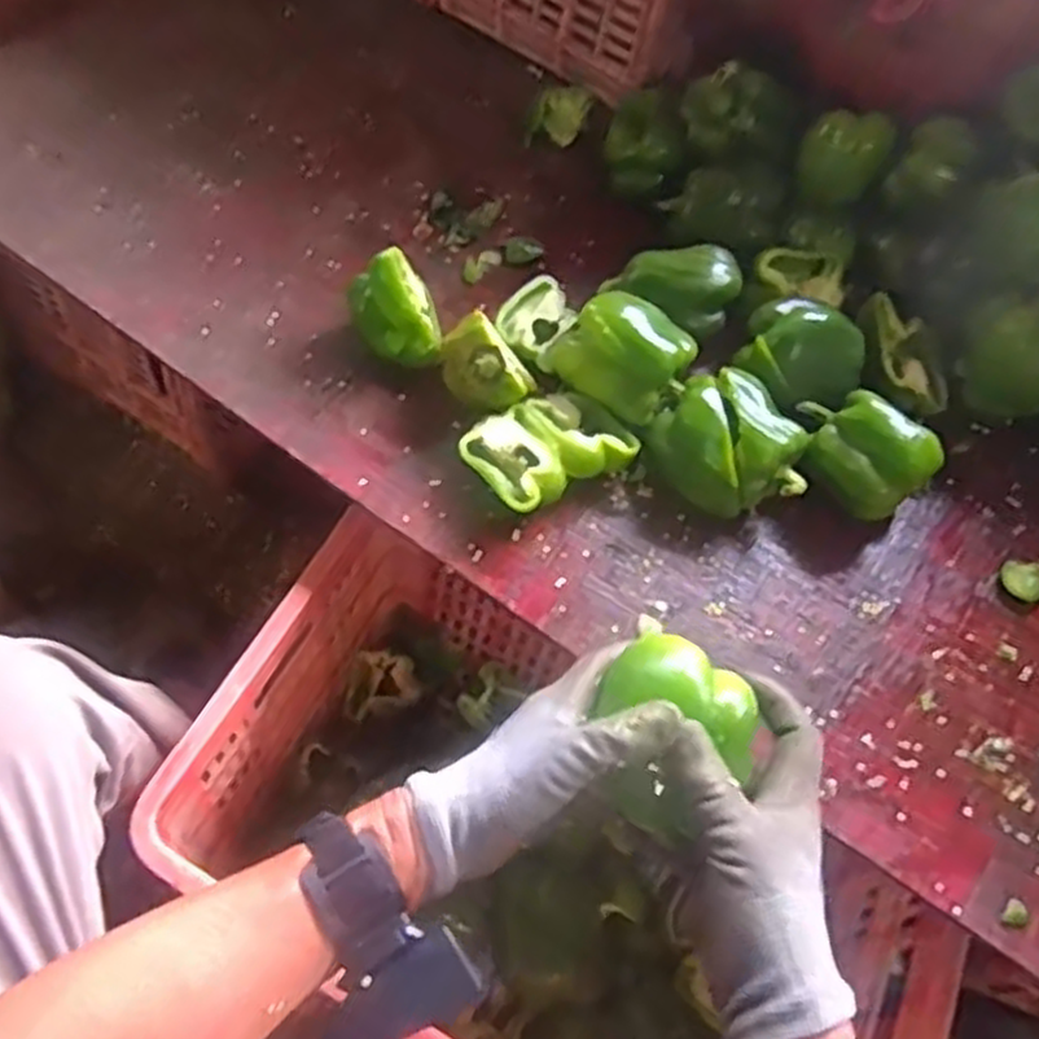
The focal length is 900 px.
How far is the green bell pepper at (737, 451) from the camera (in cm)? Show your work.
Edge pixels: (643, 439), (810, 439)
True size: about 11.8 cm
Size in the image = 810 - 643 = 167 px
Depth = focal length * true size / size in the image = 900 * 11.8 / 167 = 63.6 cm
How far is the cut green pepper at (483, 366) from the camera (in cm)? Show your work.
Edge pixels: (449, 330), (509, 408)
True size: about 7.2 cm
Size in the image = sqrt((509 - 449)^2 + (408 - 330)^2) = 98 px
Depth = focal length * true size / size in the image = 900 * 7.2 / 98 = 66.1 cm
